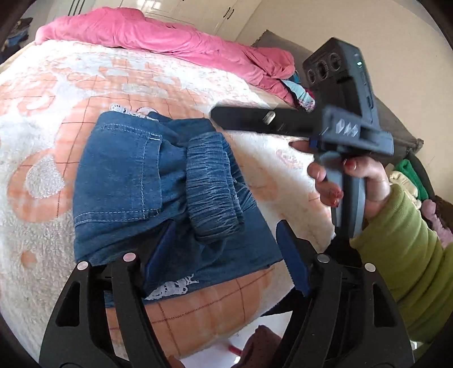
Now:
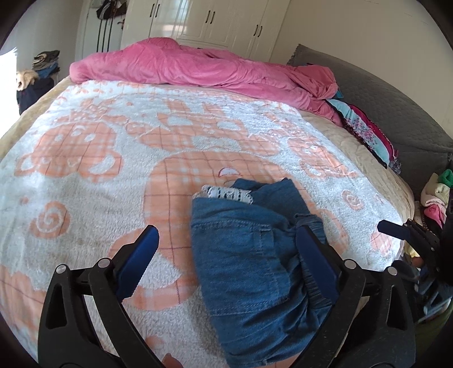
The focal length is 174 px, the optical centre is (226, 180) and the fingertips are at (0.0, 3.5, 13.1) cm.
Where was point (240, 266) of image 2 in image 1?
[109, 168]
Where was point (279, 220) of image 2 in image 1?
[173, 135]
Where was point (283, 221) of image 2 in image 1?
[178, 136]
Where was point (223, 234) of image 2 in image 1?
[106, 137]
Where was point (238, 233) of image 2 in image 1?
[122, 138]
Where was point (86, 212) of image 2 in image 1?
[13, 139]
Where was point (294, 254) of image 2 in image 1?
[181, 165]
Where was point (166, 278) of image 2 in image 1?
[52, 188]
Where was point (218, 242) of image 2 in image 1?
[99, 143]
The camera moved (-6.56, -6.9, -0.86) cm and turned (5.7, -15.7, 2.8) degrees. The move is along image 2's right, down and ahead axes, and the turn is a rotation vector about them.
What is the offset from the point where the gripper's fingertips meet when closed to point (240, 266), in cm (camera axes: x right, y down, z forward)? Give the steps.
Same point in image 1: (109, 168)
Lens distortion: too large to triangulate
Depth: about 13.8 cm
Right of the camera: about 1.2 cm
Down from the camera: about 7.5 cm
From the fingertips = (right, down, depth) - fingertips = (1.2, 7.5, 13.8) - (0.0, 3.5, 13.1) = (1.2, 4.0, 0.7) cm
If I closed now, would that point be between the fingertips? no
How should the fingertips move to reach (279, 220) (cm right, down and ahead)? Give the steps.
Same point in image 1: (173, 135)
Lens distortion: small
Corrected for the turn = (173, 135) rotated by (-5.7, 15.7, -2.8) degrees = (221, 156)
Disparity in y = 156 - 220 = -64 px
Pixels from centre = 156 - 180 = -24 px
Depth = (focal length * move down - pixels from centre * move ahead) / disparity = (174 * (-6.9) - (-24) * (-0.86)) / (-64) = (-1200.6 - 20.64) / (-64) = -1221.24 / (-64) = 19.1 cm
Right of the camera: about 6.1 cm
Down from the camera: about 4.7 cm
From the fingertips = (right, down, depth) - fingertips = (6.1, 4.7, 19.1) - (0.0, 3.5, 13.1) = (6.1, 1.2, 6.0) cm
If I closed now, would that point be between the fingertips? no
